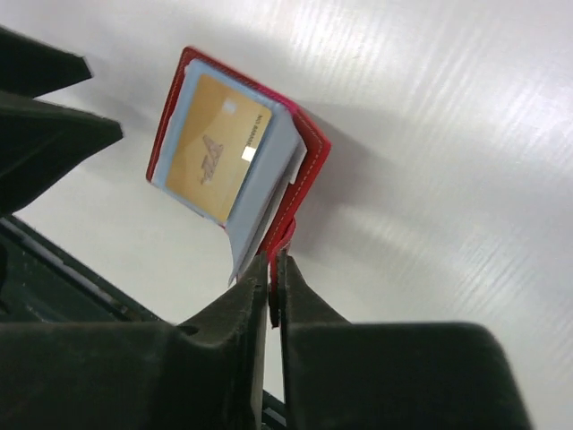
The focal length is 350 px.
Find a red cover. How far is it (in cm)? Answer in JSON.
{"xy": [277, 237], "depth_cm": 20.2}
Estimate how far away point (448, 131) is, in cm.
19.0
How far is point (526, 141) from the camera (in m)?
0.18
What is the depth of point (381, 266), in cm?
22.4
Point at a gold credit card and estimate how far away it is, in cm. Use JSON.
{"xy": [226, 124], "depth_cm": 21.8}
